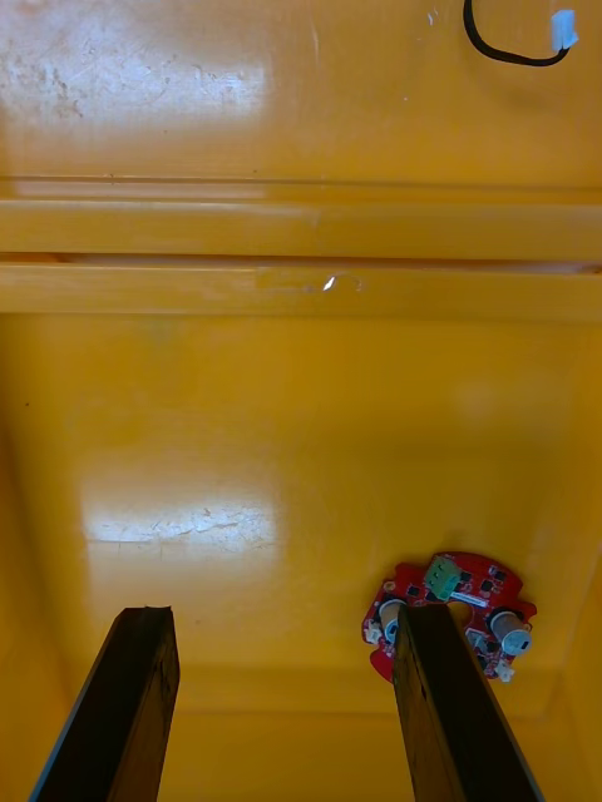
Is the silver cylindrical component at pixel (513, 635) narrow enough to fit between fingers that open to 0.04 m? yes
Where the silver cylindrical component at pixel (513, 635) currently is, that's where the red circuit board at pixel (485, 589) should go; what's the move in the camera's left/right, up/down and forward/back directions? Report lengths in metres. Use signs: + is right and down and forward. +0.012, +0.021, -0.007
